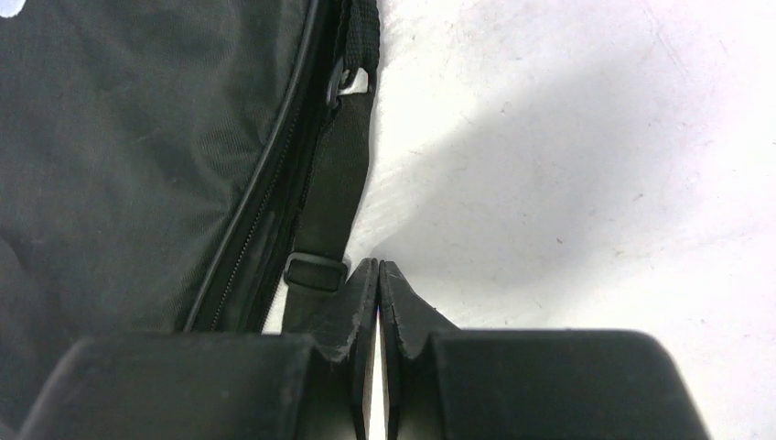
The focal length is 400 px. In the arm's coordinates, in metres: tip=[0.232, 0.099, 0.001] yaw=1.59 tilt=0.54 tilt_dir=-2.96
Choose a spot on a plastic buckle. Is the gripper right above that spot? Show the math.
Plastic buckle: pixel (316, 260)
Going straight down, the gripper lands at: (377, 265)
Offset right in the picture ≈ -0.023 m
Offset up in the picture ≈ 0.002 m
Picture right, in the arm's axes = (cos(yaw), sin(yaw)) = (cos(1.59), sin(1.59)) = (-0.019, 1.000)
Picture up, in the arm's axes = (-sin(yaw), cos(yaw)) = (-1.000, -0.019)
Move = offset right * picture right + offset up * picture up = -0.023 * (-0.019, 1.000) + 0.002 * (-1.000, -0.019) = (-0.002, -0.023) m
New position = tip + move = (0.232, 0.099) + (-0.002, -0.023) = (0.230, 0.076) m
Distance to move = sqrt((-0.002)^2 + (-0.023)^2) = 0.023 m
Lined up (within 0.02 m)? 0.023 >= 0.02, so no
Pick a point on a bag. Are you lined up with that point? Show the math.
Bag: pixel (184, 137)
Going straight down, the gripper lands at: (377, 265)
Offset right in the picture ≈ -0.052 m
Offset up in the picture ≈ 0.051 m
Picture right, in the arm's axes = (cos(yaw), sin(yaw)) = (cos(1.59), sin(1.59)) = (-0.019, 1.000)
Picture up, in the arm's axes = (-sin(yaw), cos(yaw)) = (-1.000, -0.019)
Move = offset right * picture right + offset up * picture up = -0.052 * (-0.019, 1.000) + 0.051 * (-1.000, -0.019) = (-0.050, -0.053) m
New position = tip + move = (0.232, 0.099) + (-0.050, -0.053) = (0.182, 0.046) m
Distance to move = sqrt((-0.050)^2 + (-0.053)^2) = 0.073 m
Lined up (within 0.02 m)? 0.073 >= 0.02, so no
